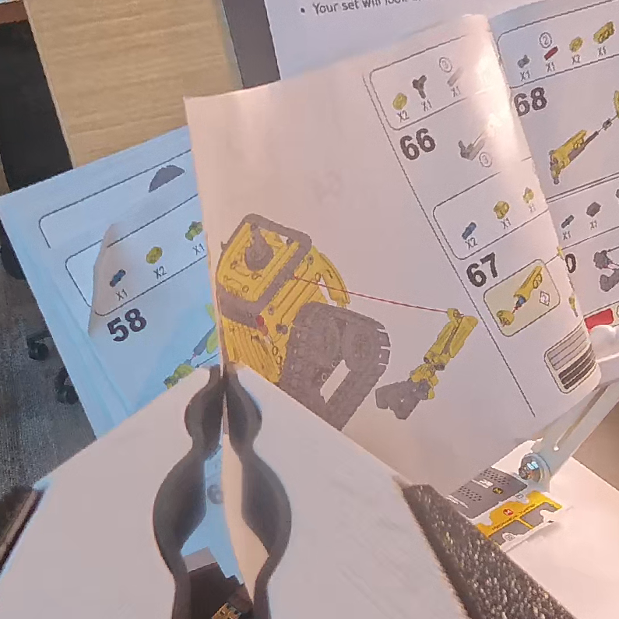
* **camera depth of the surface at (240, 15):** 23 cm
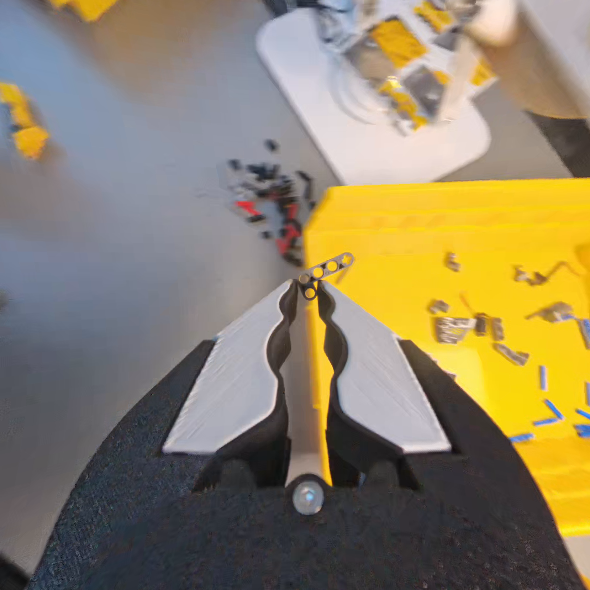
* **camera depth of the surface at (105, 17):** 32 cm
